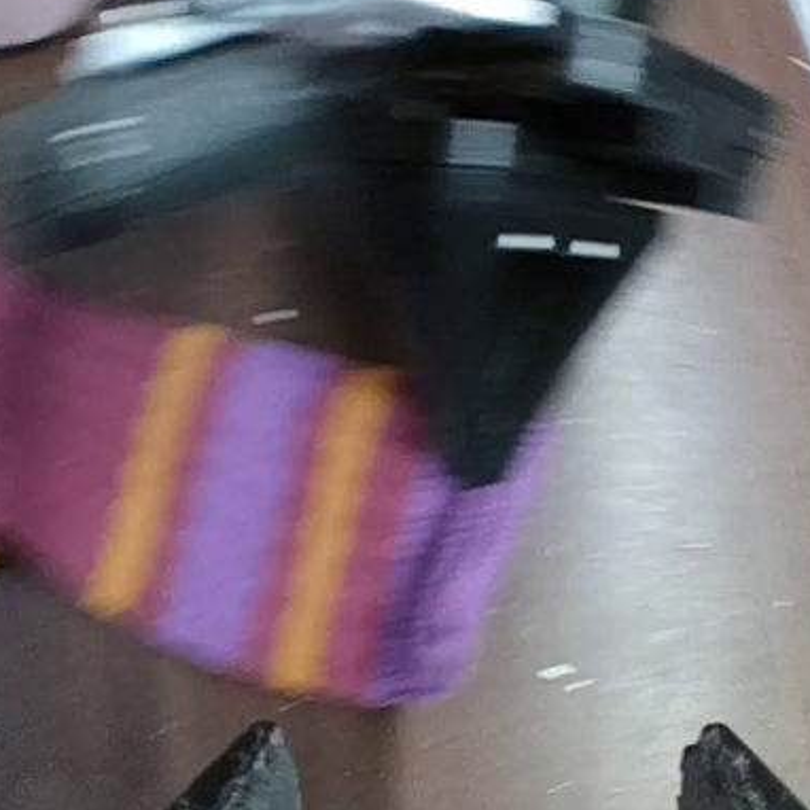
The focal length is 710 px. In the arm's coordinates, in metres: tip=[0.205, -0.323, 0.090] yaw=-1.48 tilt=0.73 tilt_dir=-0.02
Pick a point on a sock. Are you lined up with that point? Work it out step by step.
Sock: at (242, 501)
Spot straight below the gripper: (455, 696)
Error right in the picture ≈ -0.056 m
Error up in the picture ≈ 0.048 m
Picture right, in the arm's axes = (cos(yaw), sin(yaw)) = (cos(-1.48), sin(-1.48)) = (0.091, -0.996)
Picture up, in the arm's axes = (-sin(yaw), cos(yaw)) = (0.996, 0.091)
Move = error right × picture right + error up × picture up = -0.056 × (0.091, -0.996) + 0.048 × (0.996, 0.091) = (0.043, 0.060) m
New position = tip + move = (0.205, -0.323) + (0.043, 0.060) = (0.248, -0.263) m
Length of the move = √(0.043² + 0.060²) = 0.074 m
Lined up (within 0.02 m)? 0.074 ≥ 0.02, so no
